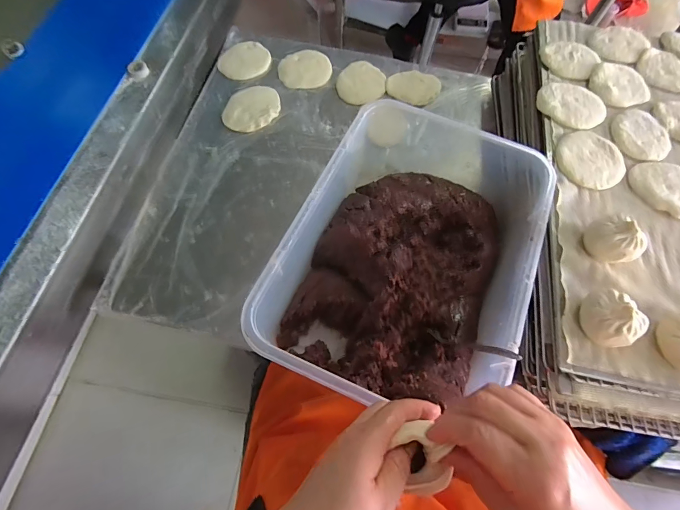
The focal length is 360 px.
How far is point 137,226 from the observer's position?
1.791 ft

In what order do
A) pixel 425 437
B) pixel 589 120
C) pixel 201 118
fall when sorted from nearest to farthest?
pixel 425 437 → pixel 589 120 → pixel 201 118

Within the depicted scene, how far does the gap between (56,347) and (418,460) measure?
504mm

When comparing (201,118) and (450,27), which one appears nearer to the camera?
(201,118)

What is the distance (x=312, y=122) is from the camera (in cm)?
65.1

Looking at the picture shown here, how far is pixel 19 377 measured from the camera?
0.457m

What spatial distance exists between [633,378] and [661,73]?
0.500 meters

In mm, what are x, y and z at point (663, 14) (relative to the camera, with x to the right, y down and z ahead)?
(1519, -1130, 1708)

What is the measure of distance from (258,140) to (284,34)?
1500 mm

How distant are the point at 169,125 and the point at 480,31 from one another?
5.506ft

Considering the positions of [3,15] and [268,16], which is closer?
[3,15]

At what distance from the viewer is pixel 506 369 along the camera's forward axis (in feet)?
1.180

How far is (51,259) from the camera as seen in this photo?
474 mm

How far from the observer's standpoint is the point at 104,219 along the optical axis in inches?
21.61

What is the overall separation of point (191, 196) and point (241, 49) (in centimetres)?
33.0

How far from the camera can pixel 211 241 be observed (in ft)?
1.785

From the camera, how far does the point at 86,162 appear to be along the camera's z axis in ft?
1.768

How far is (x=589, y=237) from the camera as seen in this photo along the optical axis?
17.06 inches

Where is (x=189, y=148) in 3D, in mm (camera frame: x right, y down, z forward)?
(-251, -177, 603)

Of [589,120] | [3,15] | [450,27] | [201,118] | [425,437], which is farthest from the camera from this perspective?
[450,27]

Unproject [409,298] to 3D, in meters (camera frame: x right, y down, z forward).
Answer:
(0.087, 0.054, 0.450)

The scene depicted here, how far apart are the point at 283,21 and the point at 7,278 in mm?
1777

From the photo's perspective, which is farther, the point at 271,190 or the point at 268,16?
the point at 268,16
